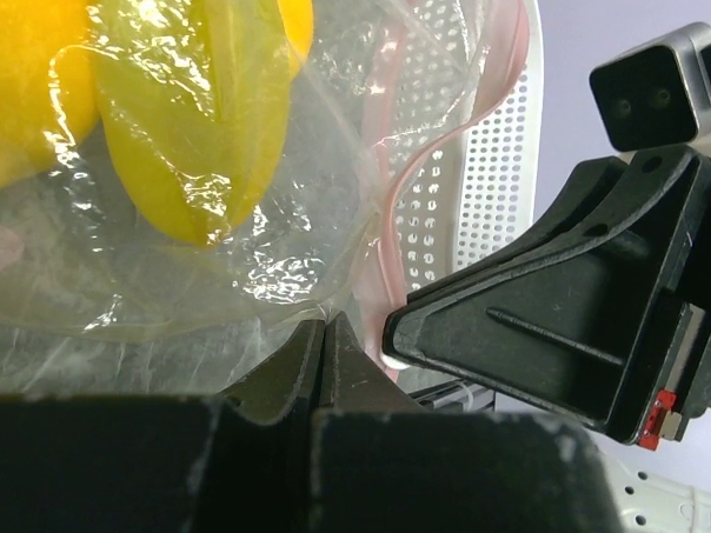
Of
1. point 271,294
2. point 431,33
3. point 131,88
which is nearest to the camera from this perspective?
point 131,88

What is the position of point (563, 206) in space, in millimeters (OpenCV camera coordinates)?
(81, -24, 181)

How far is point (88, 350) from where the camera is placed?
0.18 metres

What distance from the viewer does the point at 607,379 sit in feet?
0.50

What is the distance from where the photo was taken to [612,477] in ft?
1.28

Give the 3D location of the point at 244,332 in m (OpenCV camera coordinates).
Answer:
(-0.062, 0.037, 0.257)

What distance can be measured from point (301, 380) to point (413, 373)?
1.305 ft

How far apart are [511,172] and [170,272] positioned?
1.338 ft

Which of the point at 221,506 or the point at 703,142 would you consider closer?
the point at 221,506

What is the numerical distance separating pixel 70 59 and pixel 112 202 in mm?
65

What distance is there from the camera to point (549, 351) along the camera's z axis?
158 millimetres

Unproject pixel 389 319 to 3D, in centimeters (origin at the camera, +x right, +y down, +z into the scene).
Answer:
(1.1, 1.7, 14.6)

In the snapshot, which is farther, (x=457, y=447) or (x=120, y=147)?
(x=120, y=147)

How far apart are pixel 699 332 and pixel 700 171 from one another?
0.173ft

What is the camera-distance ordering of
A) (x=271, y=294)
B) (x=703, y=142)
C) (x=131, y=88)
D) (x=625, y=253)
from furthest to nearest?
1. (x=271, y=294)
2. (x=703, y=142)
3. (x=625, y=253)
4. (x=131, y=88)

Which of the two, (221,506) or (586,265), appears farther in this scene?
(586,265)

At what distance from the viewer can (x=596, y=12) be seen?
0.71 metres

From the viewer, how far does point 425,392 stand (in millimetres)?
492

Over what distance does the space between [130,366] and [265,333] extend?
0.09m

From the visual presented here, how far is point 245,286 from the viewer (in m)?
0.25

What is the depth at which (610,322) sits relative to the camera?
159 mm

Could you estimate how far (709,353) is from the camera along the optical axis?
0.481 feet
